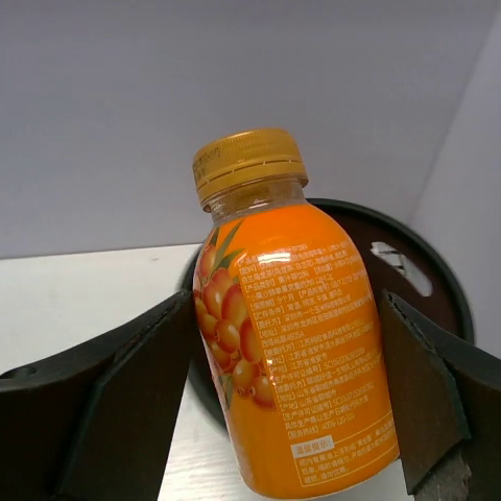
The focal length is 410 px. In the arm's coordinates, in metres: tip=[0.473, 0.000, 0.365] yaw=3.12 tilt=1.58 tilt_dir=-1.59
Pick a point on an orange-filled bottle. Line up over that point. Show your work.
Orange-filled bottle: at (288, 323)
Spot straight below the gripper: (288, 302)
Gap right in the picture ≈ 0.001 m
Gap up in the picture ≈ -0.024 m
Picture right, in the arm's axes = (cos(yaw), sin(yaw)) = (cos(3.12), sin(3.12)) = (-1.000, 0.022)
Picture up, in the arm's axes = (-sin(yaw), cos(yaw)) = (-0.022, -1.000)
Move = gap right × picture right + gap up × picture up = 0.001 × (-1.000, 0.022) + (-0.024) × (-0.022, -1.000) = (0.000, 0.024) m
Target = tip + move = (0.473, 0.000) + (0.000, 0.024) = (0.473, 0.024) m
Length of the move = √(0.000² + 0.024²) = 0.024 m
Already lined up (within 0.02 m)? 0.024 ≥ 0.02, so no
